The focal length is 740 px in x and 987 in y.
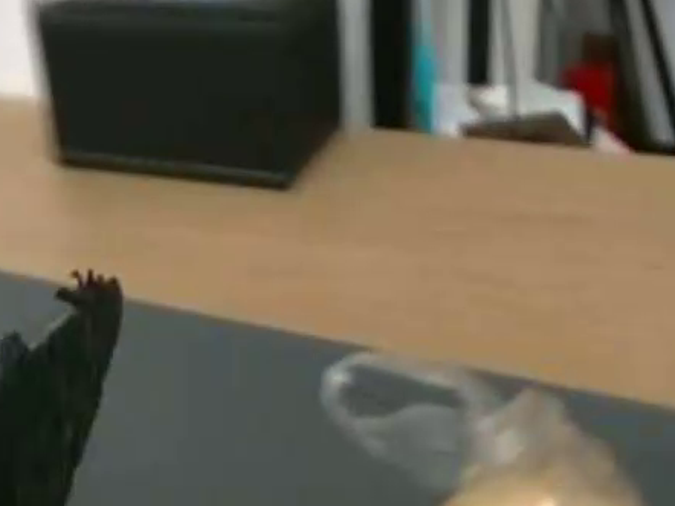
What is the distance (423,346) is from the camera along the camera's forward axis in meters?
0.375

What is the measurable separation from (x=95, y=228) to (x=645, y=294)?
35.2cm

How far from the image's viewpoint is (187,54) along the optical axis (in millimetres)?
532

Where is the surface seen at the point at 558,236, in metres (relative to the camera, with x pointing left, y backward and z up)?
(-0.139, -0.462, 0.008)

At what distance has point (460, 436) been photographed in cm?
32.0

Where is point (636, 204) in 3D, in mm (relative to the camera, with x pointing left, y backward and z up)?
(-200, -491, 24)

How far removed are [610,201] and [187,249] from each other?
0.924 feet

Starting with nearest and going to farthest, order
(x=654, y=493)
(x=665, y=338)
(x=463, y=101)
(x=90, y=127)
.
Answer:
(x=654, y=493) < (x=665, y=338) < (x=90, y=127) < (x=463, y=101)

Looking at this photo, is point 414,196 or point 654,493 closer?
point 654,493

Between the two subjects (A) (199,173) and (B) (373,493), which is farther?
(A) (199,173)

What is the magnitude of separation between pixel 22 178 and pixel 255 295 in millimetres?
266

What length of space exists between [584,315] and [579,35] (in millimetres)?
2494

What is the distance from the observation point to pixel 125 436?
0.334m

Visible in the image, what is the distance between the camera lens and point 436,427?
0.326 metres

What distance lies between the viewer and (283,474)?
30.8 cm

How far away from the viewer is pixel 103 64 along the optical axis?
55.6cm

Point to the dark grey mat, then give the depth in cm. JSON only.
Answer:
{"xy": [249, 486], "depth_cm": 30.5}

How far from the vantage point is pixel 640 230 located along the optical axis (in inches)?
18.20
